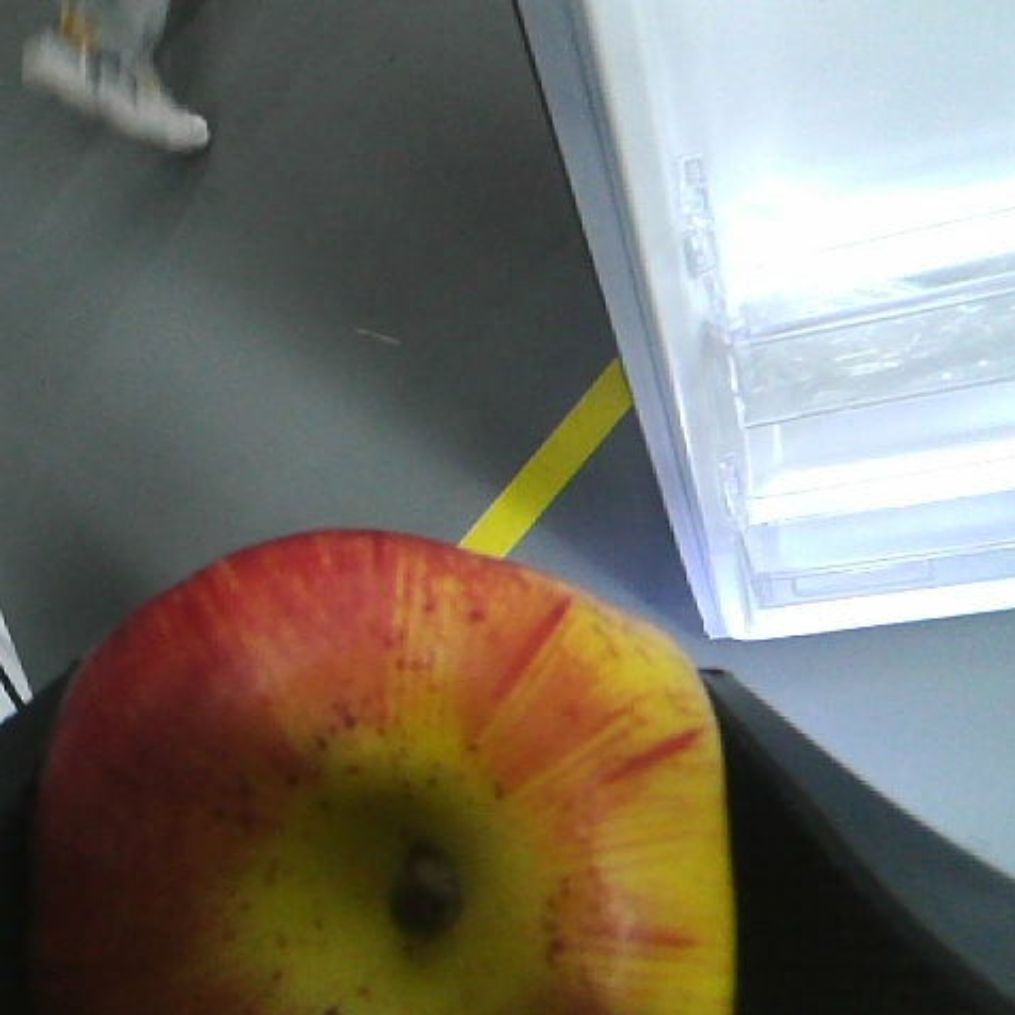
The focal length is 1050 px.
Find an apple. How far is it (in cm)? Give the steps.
Pixel: (374, 777)
Opposite edges: (43, 777), (721, 777)
Apparent span = 721 − 43 = 678 px
Physical span ≈ 5.8 cm
Distance from the camera = focal length × physical span / apparent span = 1050 × 5.8 / 678 = 9.0 cm
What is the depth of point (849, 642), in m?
1.01
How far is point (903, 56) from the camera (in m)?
0.34
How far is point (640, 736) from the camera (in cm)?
9.0
